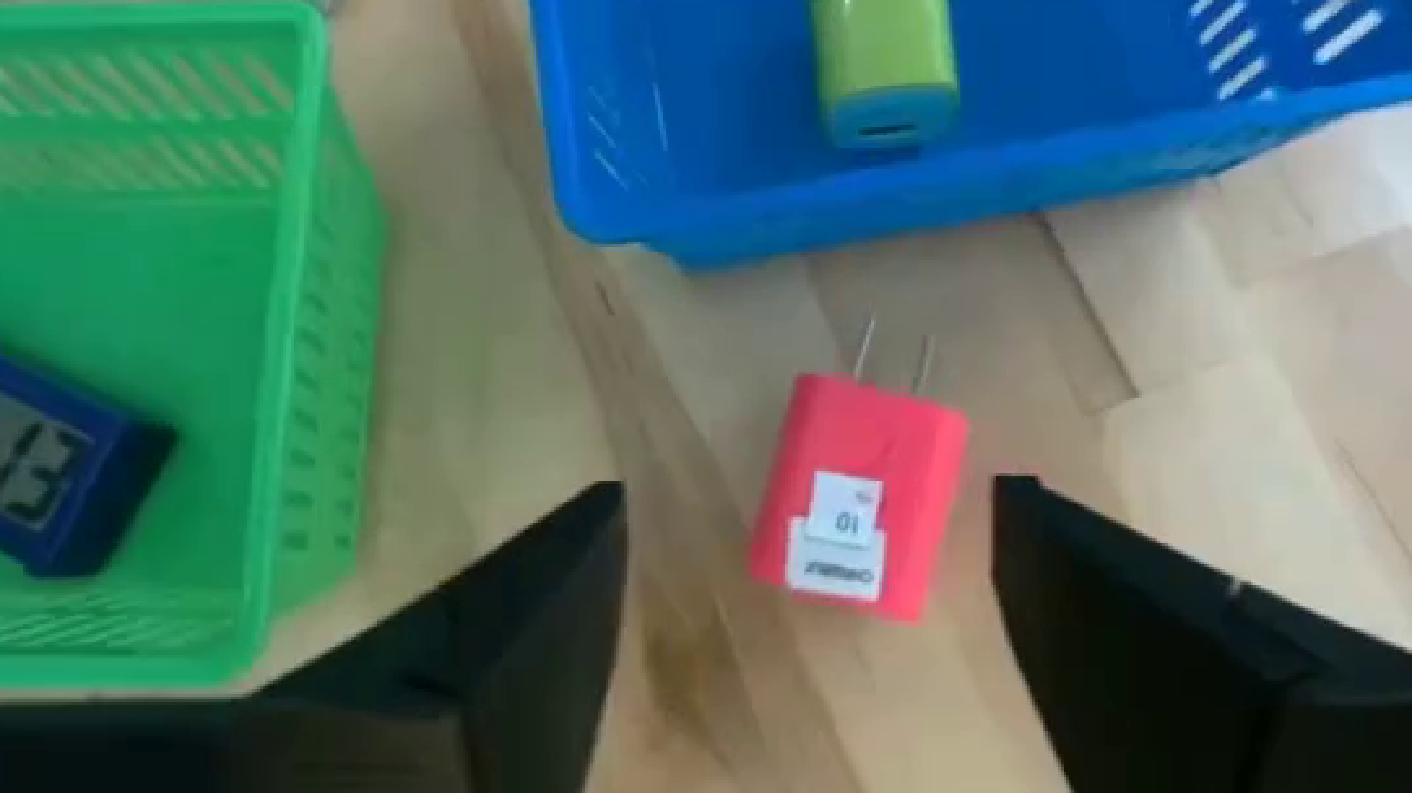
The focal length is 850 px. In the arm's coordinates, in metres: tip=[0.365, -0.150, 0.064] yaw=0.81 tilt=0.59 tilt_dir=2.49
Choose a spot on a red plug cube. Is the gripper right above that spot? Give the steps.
Red plug cube: at (862, 497)
Spot straight below the gripper: (824, 537)
Offset right in the picture ≈ 0.007 m
Offset up in the picture ≈ 0.007 m
Picture right, in the arm's axes = (cos(yaw), sin(yaw)) = (cos(0.81), sin(0.81)) = (0.689, 0.724)
Picture up, in the arm's axes = (-sin(yaw), cos(yaw)) = (-0.724, 0.689)
Move = offset right · picture right + offset up · picture up = 0.007 · (0.689, 0.724) + 0.007 · (-0.724, 0.689) = (0.000, 0.010) m
New position = tip + move = (0.365, -0.150) + (0.000, 0.010) = (0.365, -0.140) m
Length of the move = √(0.000² + 0.010²) = 0.010 m
Lined up (within 0.02 m)? 0.010 < 0.02, so yes
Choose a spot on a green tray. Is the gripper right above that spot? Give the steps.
Green tray: at (154, 334)
Spot straight below the gripper: (824, 537)
Offset right in the picture ≈ -0.152 m
Offset up in the picture ≈ 0.046 m
Picture right, in the arm's axes = (cos(yaw), sin(yaw)) = (cos(0.81), sin(0.81)) = (0.689, 0.724)
Picture up, in the arm's axes = (-sin(yaw), cos(yaw)) = (-0.724, 0.689)
Move = offset right · picture right + offset up · picture up = -0.152 · (0.689, 0.724) + 0.046 · (-0.724, 0.689) = (-0.138, -0.078) m
New position = tip + move = (0.365, -0.150) + (-0.138, -0.078) = (0.227, -0.228) m
Length of the move = √((-0.138)² + (-0.078)²) = 0.159 m
Lined up (within 0.02 m)? 0.159 ≥ 0.02, so no
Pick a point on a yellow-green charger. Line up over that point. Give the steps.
Yellow-green charger: at (880, 37)
Spot straight below the gripper: (824, 537)
Offset right in the picture ≈ 0.012 m
Offset up in the picture ≈ 0.097 m
Picture right, in the arm's axes = (cos(yaw), sin(yaw)) = (cos(0.81), sin(0.81)) = (0.689, 0.724)
Picture up, in the arm's axes = (-sin(yaw), cos(yaw)) = (-0.724, 0.689)
Move = offset right · picture right + offset up · picture up = 0.012 · (0.689, 0.724) + 0.097 · (-0.724, 0.689) = (-0.062, 0.076) m
New position = tip + move = (0.365, -0.150) + (-0.062, 0.076) = (0.303, -0.074) m
Length of the move = √((-0.062)² + 0.076²) = 0.098 m
Lined up already (within 0.02 m)? 0.098 ≥ 0.02, so no
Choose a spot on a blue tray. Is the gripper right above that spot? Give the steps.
Blue tray: at (1012, 100)
Spot straight below the gripper: (824, 537)
Offset right in the picture ≈ 0.046 m
Offset up in the picture ≈ 0.101 m
Picture right, in the arm's axes = (cos(yaw), sin(yaw)) = (cos(0.81), sin(0.81)) = (0.689, 0.724)
Picture up, in the arm's axes = (-sin(yaw), cos(yaw)) = (-0.724, 0.689)
Move = offset right · picture right + offset up · picture up = 0.046 · (0.689, 0.724) + 0.101 · (-0.724, 0.689) = (-0.041, 0.103) m
New position = tip + move = (0.365, -0.150) + (-0.041, 0.103) = (0.324, -0.047) m
Length of the move = √((-0.041)² + 0.103²) = 0.111 m
Lined up (within 0.02 m)? 0.111 ≥ 0.02, so no
